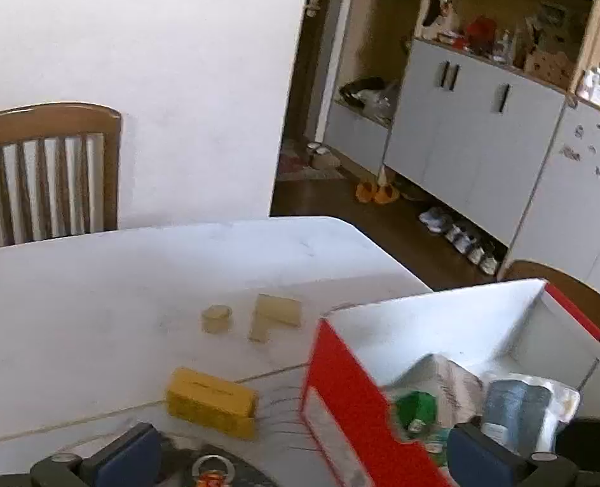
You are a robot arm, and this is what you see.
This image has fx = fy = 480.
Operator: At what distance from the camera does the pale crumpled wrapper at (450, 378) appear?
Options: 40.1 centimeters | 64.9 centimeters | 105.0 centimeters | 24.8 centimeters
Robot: 40.1 centimeters
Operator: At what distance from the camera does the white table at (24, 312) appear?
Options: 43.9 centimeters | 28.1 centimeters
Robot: 43.9 centimeters
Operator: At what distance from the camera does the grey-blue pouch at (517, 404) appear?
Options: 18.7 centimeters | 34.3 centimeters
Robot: 34.3 centimeters
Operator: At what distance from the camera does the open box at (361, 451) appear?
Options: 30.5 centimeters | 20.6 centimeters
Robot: 30.5 centimeters
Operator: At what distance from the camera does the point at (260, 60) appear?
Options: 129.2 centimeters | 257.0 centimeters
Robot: 129.2 centimeters
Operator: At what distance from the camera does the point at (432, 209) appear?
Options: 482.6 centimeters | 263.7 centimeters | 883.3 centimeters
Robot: 263.7 centimeters
